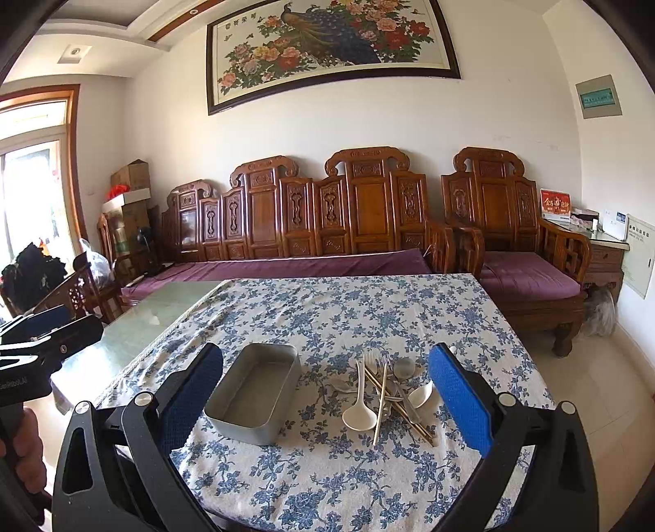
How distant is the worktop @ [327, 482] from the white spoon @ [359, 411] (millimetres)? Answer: Estimated: 138 millimetres.
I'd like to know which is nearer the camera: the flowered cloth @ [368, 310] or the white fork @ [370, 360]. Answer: It looks like the white fork is nearer.
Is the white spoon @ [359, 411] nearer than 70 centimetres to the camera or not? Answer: yep
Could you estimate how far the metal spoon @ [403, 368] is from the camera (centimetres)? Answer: 45.5 centimetres or so.
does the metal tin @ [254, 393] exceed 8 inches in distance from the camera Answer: yep
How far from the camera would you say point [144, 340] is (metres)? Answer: The depth is 0.633 metres.
